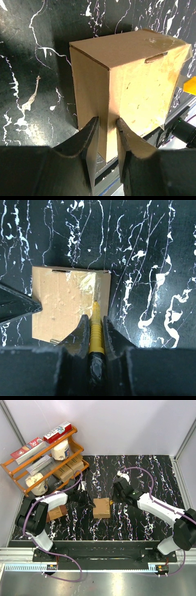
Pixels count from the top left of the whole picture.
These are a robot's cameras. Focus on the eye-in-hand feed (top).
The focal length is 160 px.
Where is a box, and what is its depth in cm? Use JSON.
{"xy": [137, 90], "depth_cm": 14.1}
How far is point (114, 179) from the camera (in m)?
0.40
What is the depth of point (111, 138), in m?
0.15
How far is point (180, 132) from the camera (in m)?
0.52
